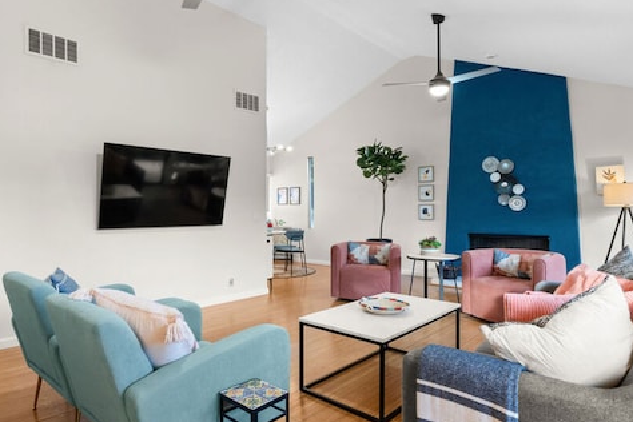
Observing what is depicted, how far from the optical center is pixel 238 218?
17.5 ft

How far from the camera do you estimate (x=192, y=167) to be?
15.2 feet

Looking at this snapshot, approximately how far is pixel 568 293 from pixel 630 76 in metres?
3.48

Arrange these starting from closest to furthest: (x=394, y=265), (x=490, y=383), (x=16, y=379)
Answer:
1. (x=490, y=383)
2. (x=16, y=379)
3. (x=394, y=265)

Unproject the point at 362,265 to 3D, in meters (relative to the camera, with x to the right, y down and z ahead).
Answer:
(0.59, 0.71, 5.38)

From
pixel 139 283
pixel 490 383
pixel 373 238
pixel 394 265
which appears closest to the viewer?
pixel 490 383

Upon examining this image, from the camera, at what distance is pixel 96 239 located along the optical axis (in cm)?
396

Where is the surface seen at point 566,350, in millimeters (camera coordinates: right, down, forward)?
(827, 465, 1418)

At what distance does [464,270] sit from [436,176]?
8.50ft

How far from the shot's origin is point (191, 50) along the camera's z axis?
4.74 m

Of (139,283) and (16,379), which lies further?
(139,283)

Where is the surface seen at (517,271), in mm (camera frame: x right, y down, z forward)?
(2188, 669, 4638)

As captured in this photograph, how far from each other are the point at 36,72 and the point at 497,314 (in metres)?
5.18

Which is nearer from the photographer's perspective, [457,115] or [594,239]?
[594,239]

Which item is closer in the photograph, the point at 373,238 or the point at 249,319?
the point at 249,319

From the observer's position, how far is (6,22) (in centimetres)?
335

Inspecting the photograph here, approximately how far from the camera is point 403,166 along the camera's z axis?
23.9 ft

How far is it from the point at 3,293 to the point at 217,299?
7.49 ft

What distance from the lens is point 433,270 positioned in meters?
7.29

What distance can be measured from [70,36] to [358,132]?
5.37m

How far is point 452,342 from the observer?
3.86 metres

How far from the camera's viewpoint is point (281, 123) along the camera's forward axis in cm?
848

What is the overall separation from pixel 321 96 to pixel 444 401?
6951 mm
